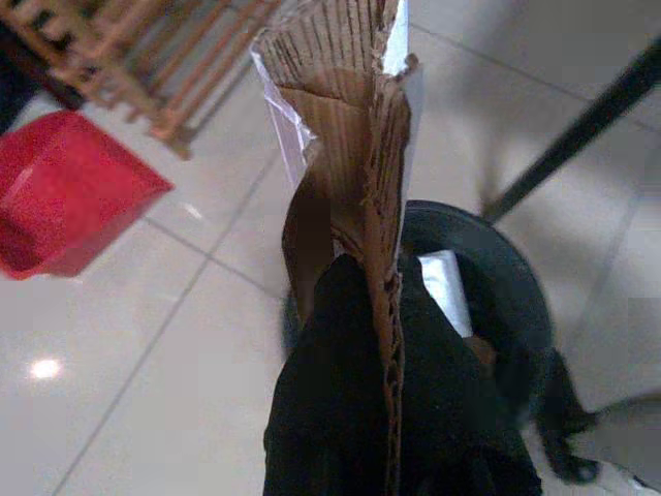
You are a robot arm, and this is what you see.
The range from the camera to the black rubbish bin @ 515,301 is 43 centimetres.
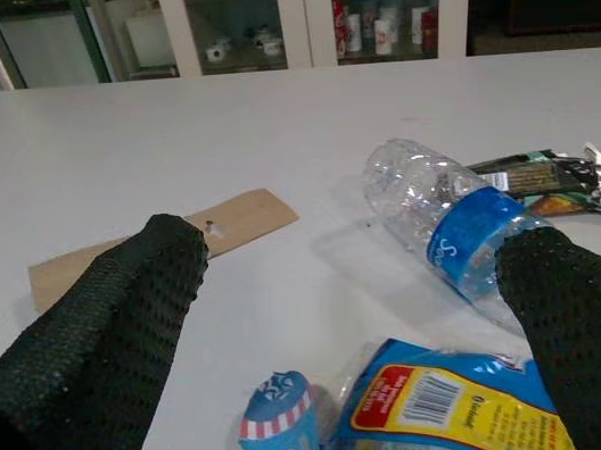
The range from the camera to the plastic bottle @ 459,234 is 20 centimetres.
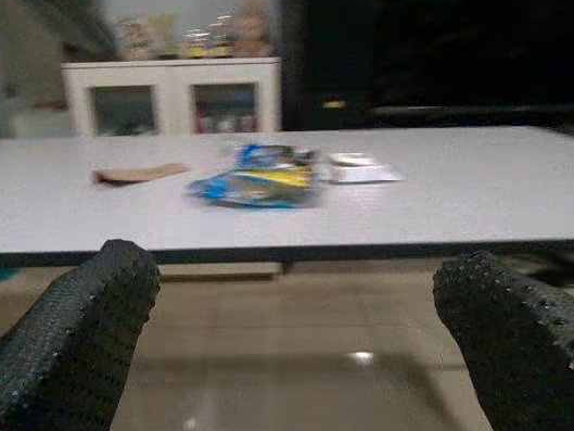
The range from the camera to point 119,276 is 8 centimetres.
